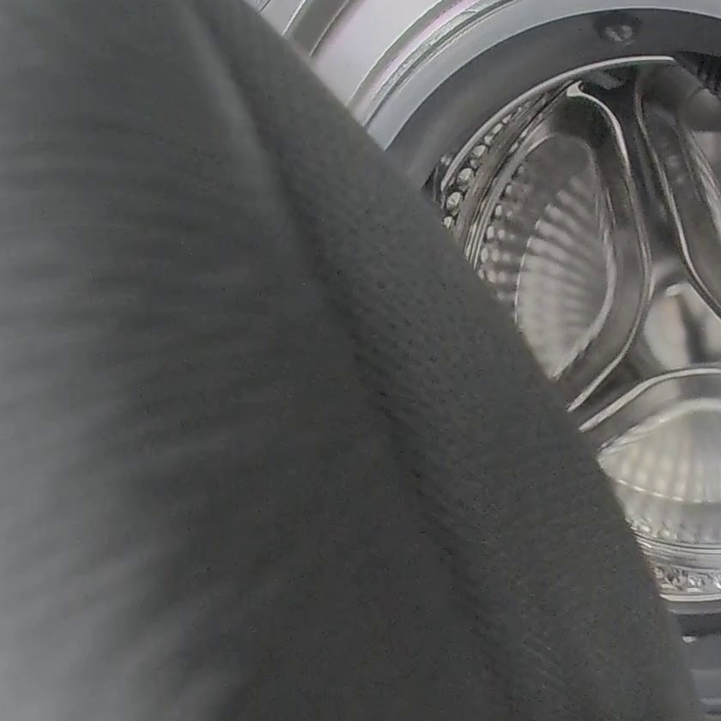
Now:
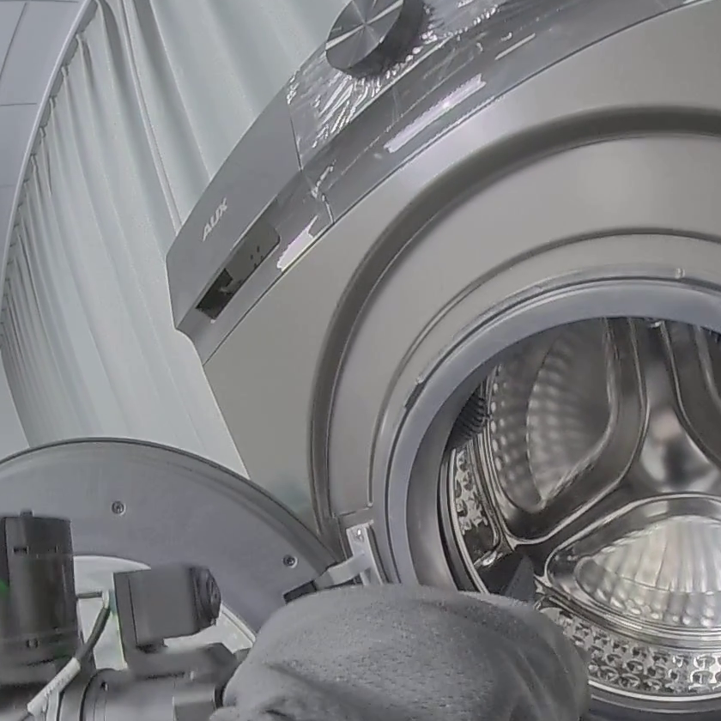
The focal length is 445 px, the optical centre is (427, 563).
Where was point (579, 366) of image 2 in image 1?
[570, 230]
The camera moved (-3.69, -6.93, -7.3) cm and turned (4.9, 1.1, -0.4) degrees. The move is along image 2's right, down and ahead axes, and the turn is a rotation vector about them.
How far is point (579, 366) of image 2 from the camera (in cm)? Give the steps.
In image 1: (570, 230)
Lens distortion: too large to triangulate
Depth by eye: about 46.6 cm
